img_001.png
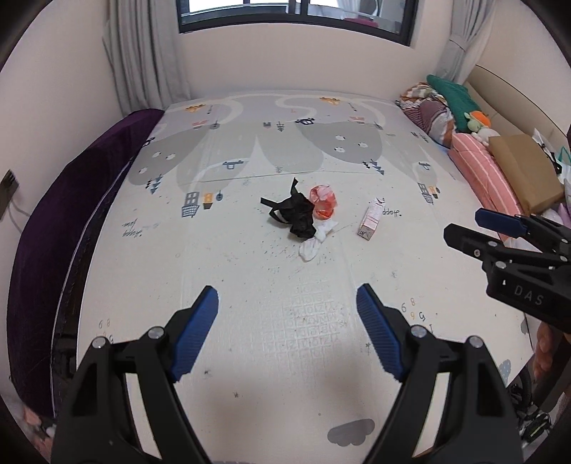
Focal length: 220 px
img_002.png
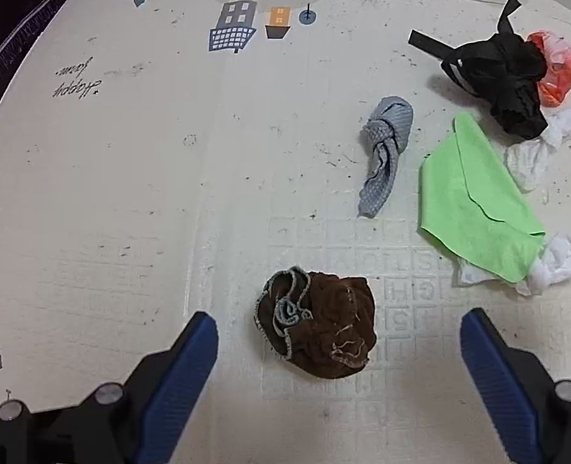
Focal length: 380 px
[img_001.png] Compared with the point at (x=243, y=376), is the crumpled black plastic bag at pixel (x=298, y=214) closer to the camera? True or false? false
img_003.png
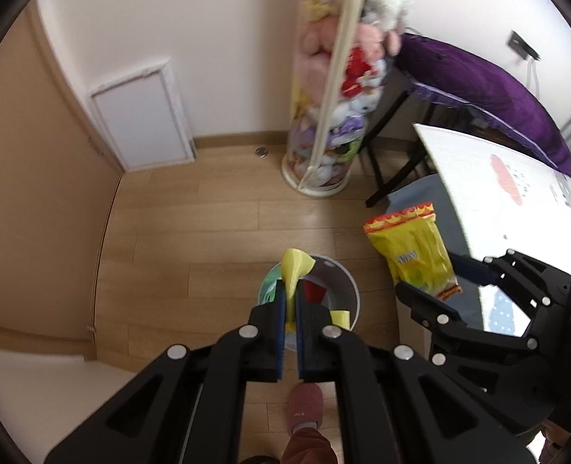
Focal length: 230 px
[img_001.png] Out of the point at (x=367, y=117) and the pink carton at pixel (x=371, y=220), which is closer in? the pink carton at pixel (x=371, y=220)
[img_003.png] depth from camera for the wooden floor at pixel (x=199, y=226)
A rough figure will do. 82 centimetres
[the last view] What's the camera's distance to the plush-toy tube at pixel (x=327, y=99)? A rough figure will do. 49 centimetres
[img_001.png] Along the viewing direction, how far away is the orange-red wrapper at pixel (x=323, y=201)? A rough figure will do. 56 centimetres
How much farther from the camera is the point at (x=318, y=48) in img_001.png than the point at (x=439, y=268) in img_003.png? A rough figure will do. 83 centimetres
